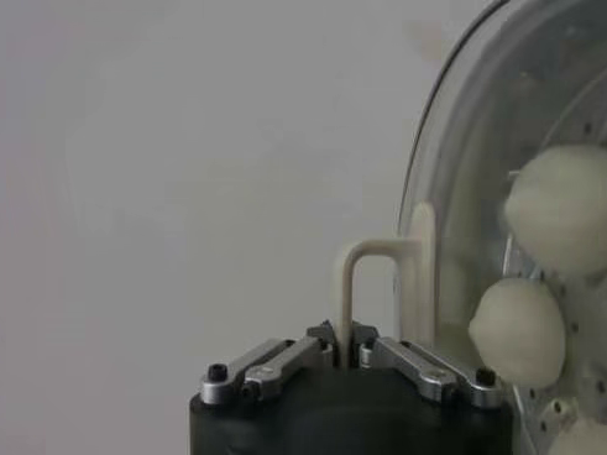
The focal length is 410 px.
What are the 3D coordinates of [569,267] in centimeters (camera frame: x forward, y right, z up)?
(22.1, 15.1, -2.3)

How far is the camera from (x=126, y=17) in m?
0.52

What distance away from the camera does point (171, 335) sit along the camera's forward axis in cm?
50.0

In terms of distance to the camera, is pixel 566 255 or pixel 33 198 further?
pixel 33 198

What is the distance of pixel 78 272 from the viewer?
51.0 centimetres

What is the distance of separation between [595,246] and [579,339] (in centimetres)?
7.4

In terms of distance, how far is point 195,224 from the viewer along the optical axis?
513 mm

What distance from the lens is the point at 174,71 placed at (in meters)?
0.52

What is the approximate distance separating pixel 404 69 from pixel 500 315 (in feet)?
1.18

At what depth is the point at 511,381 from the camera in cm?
27.0

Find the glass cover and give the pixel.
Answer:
(471, 174)

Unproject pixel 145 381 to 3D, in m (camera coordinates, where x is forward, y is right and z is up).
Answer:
(0.495, -0.189, -0.184)

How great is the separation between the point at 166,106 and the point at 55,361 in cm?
33.6

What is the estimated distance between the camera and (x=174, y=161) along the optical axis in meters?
0.52

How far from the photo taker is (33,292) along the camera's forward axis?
50.8 centimetres

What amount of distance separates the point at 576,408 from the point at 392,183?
319 mm
